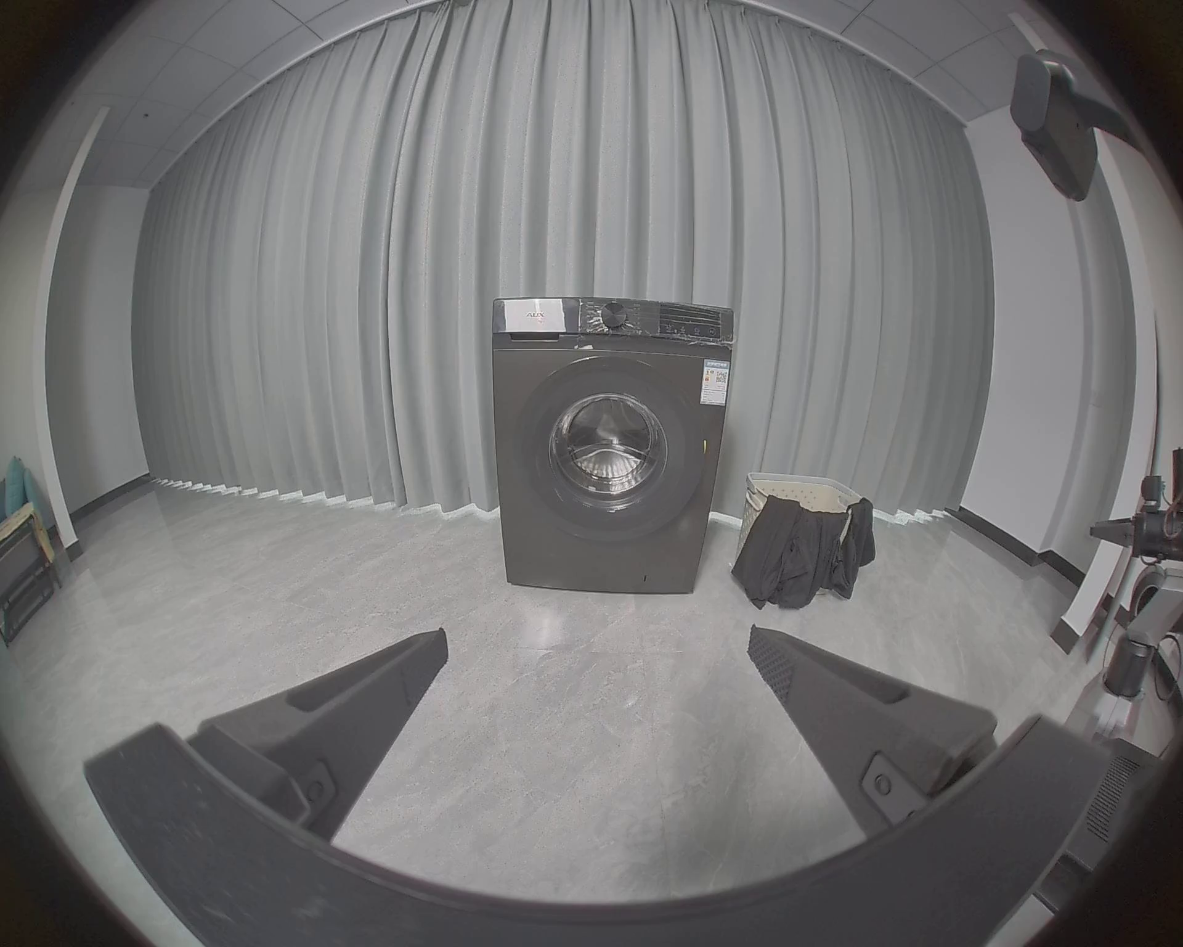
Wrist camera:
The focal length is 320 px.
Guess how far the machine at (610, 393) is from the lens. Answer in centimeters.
about 77.1 centimeters
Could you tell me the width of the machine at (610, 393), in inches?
about 23.2 inches
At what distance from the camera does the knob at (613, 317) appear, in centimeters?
about 70.0 centimeters
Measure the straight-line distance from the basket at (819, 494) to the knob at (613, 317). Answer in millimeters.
about 989 millimeters
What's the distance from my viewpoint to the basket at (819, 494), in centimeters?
about 105.4 centimeters
